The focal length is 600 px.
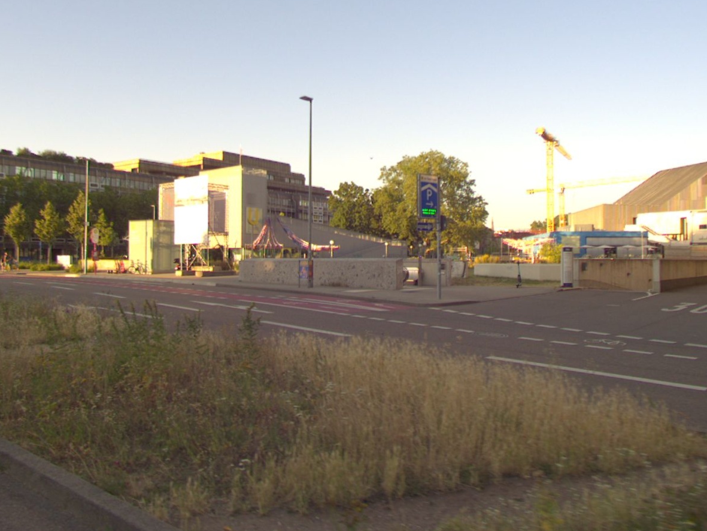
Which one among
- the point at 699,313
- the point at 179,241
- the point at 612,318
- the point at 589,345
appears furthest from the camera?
the point at 179,241

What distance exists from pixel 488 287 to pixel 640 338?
1636 cm

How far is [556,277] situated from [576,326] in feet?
74.6

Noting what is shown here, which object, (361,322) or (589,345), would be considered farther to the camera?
(361,322)

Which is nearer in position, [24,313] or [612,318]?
[24,313]

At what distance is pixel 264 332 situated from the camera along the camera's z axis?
11.4 m

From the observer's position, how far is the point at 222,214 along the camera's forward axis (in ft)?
206

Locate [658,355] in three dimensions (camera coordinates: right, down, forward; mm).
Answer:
(5058, 1432, 10169)

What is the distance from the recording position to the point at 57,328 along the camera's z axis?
31.6 feet

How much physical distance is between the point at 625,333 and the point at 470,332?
11.8ft

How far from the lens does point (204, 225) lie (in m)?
41.3

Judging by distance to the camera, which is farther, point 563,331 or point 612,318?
point 612,318

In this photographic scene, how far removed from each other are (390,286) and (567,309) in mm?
11011

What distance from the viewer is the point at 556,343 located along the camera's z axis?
11428 millimetres

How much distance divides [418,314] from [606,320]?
4.85 m

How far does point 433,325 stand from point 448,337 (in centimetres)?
238

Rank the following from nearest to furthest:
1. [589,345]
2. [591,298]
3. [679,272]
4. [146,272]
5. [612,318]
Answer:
1. [589,345]
2. [612,318]
3. [591,298]
4. [679,272]
5. [146,272]

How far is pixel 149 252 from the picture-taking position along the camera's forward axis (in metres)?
46.1

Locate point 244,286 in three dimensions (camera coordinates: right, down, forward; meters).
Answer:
(-5.45, 1.02, 29.73)

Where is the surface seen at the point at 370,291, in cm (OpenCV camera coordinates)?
(69, 103, 2468)

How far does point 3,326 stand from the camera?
356 inches

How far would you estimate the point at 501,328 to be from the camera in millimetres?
13775

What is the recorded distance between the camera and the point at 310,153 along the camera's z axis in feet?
91.1
